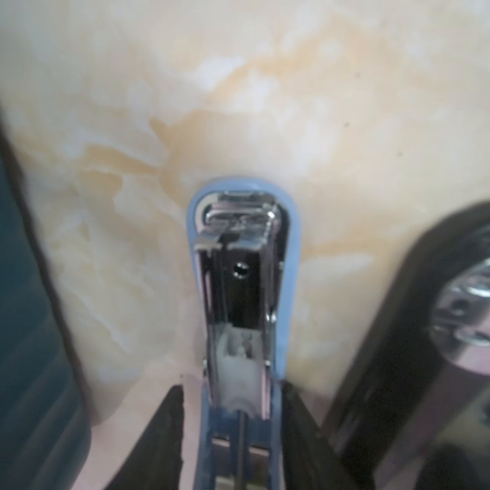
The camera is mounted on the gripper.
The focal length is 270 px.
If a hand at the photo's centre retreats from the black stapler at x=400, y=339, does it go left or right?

Left

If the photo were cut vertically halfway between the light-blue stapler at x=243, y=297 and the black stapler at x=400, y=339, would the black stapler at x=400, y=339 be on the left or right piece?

Right

